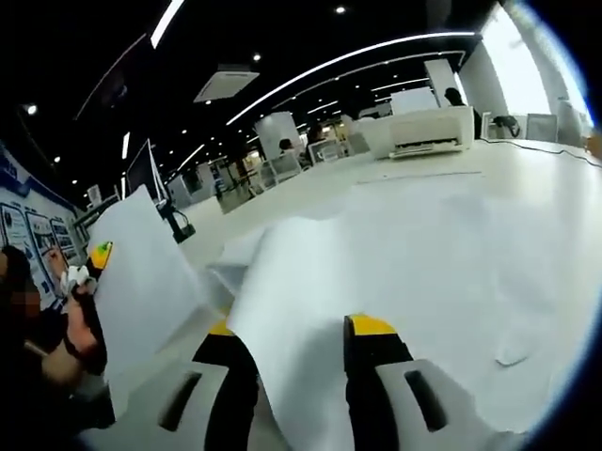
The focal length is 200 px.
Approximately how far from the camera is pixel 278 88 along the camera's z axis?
3635 millimetres

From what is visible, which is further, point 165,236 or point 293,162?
point 293,162

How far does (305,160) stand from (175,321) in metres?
3.05

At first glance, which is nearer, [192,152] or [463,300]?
[463,300]

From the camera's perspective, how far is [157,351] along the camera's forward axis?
0.421ft

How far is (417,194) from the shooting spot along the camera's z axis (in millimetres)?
266

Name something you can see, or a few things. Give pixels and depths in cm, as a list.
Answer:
- printer (423,132): 51.6 cm

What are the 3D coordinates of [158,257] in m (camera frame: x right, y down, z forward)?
(-0.161, 0.033, 0.179)

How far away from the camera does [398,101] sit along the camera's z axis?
0.70m

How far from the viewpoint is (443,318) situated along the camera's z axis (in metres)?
0.09

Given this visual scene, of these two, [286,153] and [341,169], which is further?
[286,153]

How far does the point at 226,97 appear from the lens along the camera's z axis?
2942mm

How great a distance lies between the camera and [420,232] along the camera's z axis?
0.18m

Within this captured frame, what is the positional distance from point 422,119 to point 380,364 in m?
0.69

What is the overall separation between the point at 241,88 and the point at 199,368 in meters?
3.95

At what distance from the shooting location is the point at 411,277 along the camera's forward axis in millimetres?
131

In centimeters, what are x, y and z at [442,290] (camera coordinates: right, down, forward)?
(9.6, 4.3, 10.6)

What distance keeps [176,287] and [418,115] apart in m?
0.73
